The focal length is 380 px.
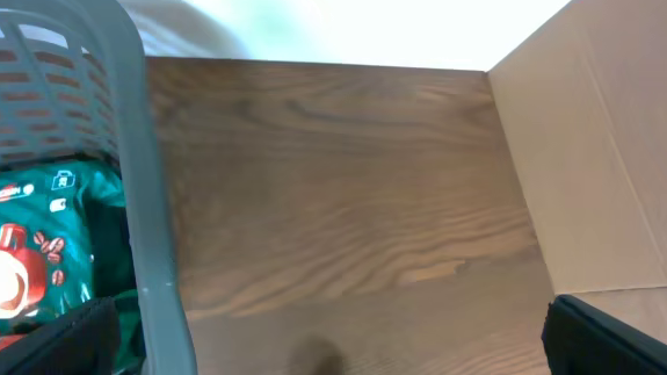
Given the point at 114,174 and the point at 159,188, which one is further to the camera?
the point at 114,174

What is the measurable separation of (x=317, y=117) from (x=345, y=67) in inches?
4.28

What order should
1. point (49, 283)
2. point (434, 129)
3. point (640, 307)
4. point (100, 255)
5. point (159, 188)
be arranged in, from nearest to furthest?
point (159, 188)
point (49, 283)
point (100, 255)
point (640, 307)
point (434, 129)

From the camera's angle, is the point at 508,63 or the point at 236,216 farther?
the point at 508,63

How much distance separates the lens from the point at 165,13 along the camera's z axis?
452 mm

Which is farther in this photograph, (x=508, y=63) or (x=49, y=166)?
(x=508, y=63)

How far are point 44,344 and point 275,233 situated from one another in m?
0.42

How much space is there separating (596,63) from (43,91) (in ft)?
2.09

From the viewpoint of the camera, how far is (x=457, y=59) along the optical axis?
657 millimetres

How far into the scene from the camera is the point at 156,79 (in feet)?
1.67

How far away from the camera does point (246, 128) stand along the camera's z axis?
1.726 feet

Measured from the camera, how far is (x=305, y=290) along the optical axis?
481 millimetres

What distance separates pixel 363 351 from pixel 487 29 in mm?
510

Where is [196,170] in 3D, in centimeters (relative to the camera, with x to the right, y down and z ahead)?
(-17.6, -2.2, 48.7)

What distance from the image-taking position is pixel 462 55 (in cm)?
64.7

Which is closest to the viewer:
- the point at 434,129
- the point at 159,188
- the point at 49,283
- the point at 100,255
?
the point at 159,188

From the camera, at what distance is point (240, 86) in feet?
1.78

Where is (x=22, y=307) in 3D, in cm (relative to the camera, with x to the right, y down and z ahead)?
(-24.0, 9.2, 29.0)

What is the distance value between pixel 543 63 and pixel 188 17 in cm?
52.9

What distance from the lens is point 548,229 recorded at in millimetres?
606

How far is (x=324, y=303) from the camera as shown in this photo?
0.48 m

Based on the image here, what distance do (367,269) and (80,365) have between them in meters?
0.45

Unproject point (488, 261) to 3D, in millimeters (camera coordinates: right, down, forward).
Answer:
(243, 116, 580)
